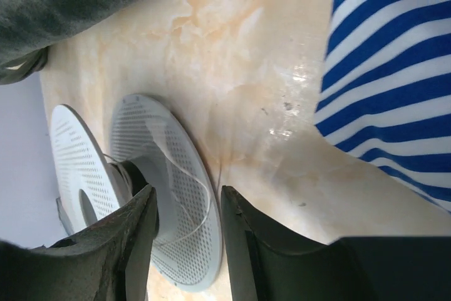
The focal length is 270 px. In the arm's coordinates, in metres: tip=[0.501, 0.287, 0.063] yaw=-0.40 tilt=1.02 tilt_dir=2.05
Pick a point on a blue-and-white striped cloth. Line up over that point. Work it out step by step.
Blue-and-white striped cloth: pixel (389, 112)
Where the gripper would land: (238, 174)
Offset right in the image ≈ 0.084 m
Offset up in the image ≈ 0.052 m
Image right, in the arm's axes = (cos(yaw), sin(yaw)) = (cos(-0.40), sin(-0.40)) = (0.921, -0.389)
Image up, in the arm's axes = (-sin(yaw), cos(yaw)) = (0.389, 0.921)
Move = offset right × image right + offset up × image up = 0.084 × (0.921, -0.389) + 0.052 × (0.389, 0.921) = (0.098, 0.015) m
Target = tip + move = (0.501, 0.287) + (0.098, 0.015) = (0.599, 0.302) m
Distance to move = √(0.098² + 0.015²) = 0.099 m
Lined up before moving (within 0.02 m)? 0.099 ≥ 0.02, so no
